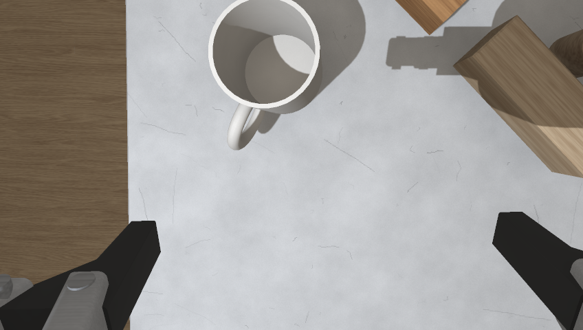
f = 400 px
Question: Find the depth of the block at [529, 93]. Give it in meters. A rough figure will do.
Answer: ~0.29 meters

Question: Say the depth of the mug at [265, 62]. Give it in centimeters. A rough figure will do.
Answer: ~36 centimeters

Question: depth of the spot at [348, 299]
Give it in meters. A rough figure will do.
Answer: ~0.37 meters

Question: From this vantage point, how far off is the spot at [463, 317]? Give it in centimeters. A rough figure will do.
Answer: ~36 centimeters

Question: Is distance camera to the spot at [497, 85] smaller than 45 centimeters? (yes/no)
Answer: Yes

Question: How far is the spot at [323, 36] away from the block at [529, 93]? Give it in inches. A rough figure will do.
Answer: ~7 inches

